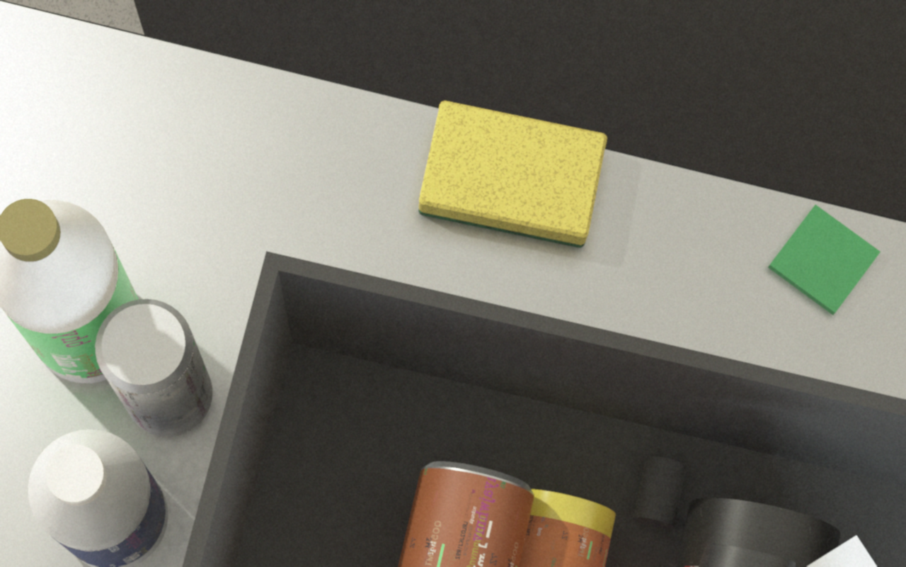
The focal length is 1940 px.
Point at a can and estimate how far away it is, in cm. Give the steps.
Location: (154, 366)
Edge pixels: (113, 388), (197, 347)
Span in pixels = √((197 - 113)² + (388 - 347)²) = 93 px
Physical span ≈ 5.0 cm
Distance from the camera = focal length × physical span / span in pixels = 1940 × 5.0 / 93 = 104.3 cm
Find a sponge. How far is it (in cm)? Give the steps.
Location: (512, 174)
Edge pixels: (428, 157), (596, 191)
Span in pixels = √((596 - 428)² + (191 - 157)²) = 171 px
Physical span ≈ 10.6 cm
Distance from the camera = focal length × physical span / span in pixels = 1940 × 10.6 / 171 = 120.3 cm
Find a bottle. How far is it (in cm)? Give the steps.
Location: (98, 499)
Edge pixels: (57, 542), (140, 458)
Span in pixels = √((140 - 57)² + (542 - 458)²) = 118 px
Physical span ≈ 6.2 cm
Distance from the camera = focal length × physical span / span in pixels = 1940 × 6.2 / 118 = 101.9 cm
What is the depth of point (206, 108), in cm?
122.7
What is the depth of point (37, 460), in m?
1.055
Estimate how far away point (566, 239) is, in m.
1.200
